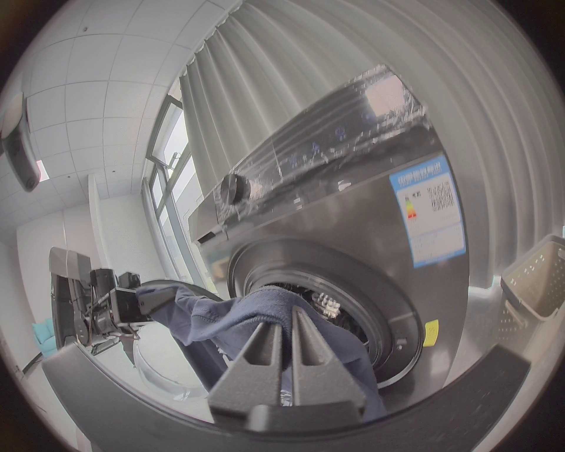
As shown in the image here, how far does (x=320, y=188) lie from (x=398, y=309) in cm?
20.0

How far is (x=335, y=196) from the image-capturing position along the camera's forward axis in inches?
6.92

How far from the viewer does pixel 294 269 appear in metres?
0.253

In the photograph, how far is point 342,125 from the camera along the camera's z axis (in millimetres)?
145

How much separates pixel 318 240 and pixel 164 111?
7.593 ft

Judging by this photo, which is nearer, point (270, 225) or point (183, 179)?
point (270, 225)

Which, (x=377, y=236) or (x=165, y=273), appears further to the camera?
(x=165, y=273)

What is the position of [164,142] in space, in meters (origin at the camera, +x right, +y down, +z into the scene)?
(-1.782, -1.245, 1.755)

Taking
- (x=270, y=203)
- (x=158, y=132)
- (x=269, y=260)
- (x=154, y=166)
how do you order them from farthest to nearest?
(x=154, y=166), (x=158, y=132), (x=269, y=260), (x=270, y=203)

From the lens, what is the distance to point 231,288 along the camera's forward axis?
39.6 cm

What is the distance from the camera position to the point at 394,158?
0.129 metres

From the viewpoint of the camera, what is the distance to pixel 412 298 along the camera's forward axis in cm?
14.7

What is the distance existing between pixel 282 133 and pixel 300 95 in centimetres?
69.3

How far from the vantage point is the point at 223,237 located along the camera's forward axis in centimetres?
33.2

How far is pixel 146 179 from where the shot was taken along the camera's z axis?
2.362 metres

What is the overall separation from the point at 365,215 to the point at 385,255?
2.15 inches

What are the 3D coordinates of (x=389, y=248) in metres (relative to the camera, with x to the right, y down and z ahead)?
(0.124, 0.027, 0.154)

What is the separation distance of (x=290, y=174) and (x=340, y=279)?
0.164 m

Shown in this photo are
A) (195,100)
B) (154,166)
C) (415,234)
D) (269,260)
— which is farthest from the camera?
(154,166)

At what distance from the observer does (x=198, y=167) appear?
1.194m

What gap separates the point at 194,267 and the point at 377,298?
2.445m

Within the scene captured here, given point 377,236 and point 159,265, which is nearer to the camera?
point 377,236

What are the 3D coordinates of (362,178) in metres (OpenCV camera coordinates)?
(0.088, -0.052, 0.154)
